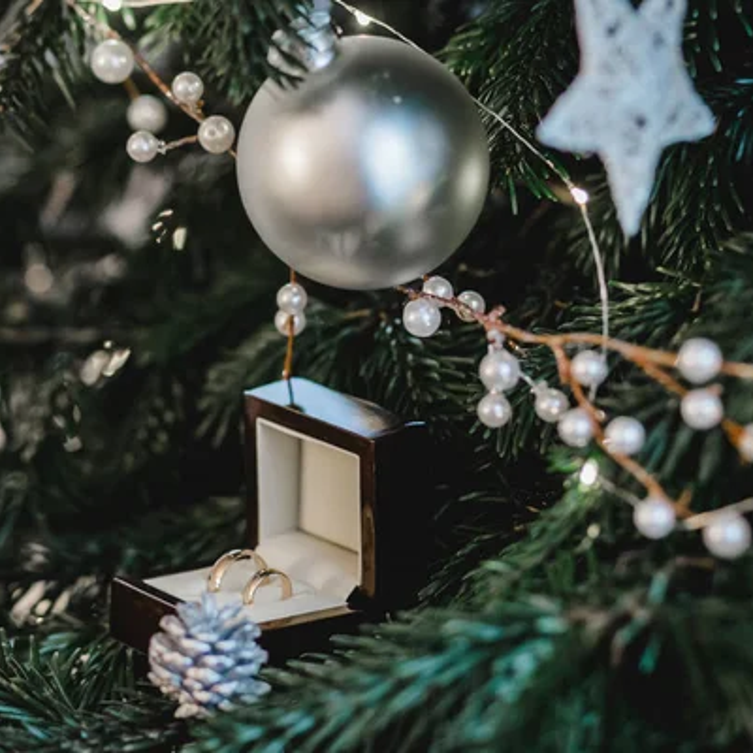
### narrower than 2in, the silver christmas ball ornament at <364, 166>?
No

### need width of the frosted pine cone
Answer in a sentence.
I'd estimate 1.3in.

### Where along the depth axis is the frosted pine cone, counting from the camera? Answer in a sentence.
That's 19.5in.

